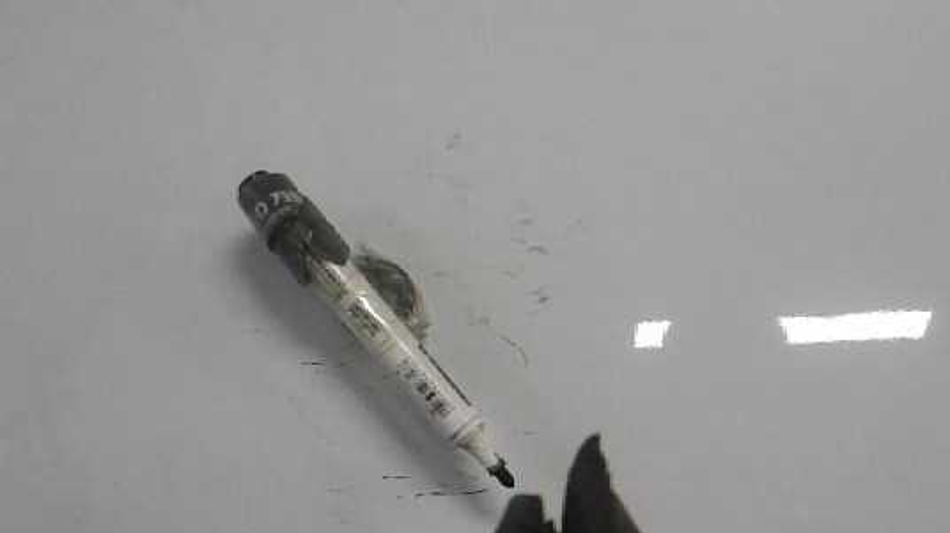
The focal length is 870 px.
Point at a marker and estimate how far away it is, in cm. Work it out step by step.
Pixel: (289, 224)
Edges: (246, 178), (503, 459)
Size in pixels = sqrt((503 - 246)**2 + (459 - 178)**2) = 381 px
Physical size ~ 13.1 cm
Depth = focal length * physical size / size in pixels = 870 * 13.1 / 381 = 29.9 cm
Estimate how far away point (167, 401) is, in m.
0.317
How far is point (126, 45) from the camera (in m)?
0.323
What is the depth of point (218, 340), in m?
0.319
